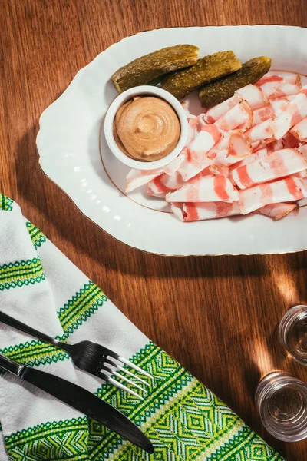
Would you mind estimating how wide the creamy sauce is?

5.8 cm

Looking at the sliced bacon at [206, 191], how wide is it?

2.1 cm

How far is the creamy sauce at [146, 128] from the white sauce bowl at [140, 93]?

3.4 cm

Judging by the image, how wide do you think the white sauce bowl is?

7.1 cm

